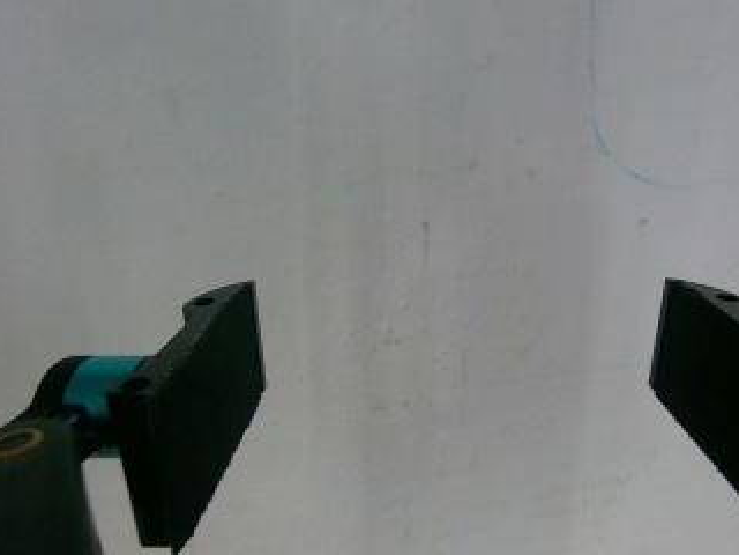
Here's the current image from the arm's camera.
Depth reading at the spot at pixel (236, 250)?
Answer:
approximately 17.7 centimeters
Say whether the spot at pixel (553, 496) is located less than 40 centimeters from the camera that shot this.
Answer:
yes
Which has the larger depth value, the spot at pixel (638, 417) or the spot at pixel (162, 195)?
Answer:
the spot at pixel (638, 417)
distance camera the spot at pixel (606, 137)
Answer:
approximately 17.9 centimeters
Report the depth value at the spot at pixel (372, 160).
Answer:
approximately 17.4 centimeters
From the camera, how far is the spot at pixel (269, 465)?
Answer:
approximately 19.4 centimeters
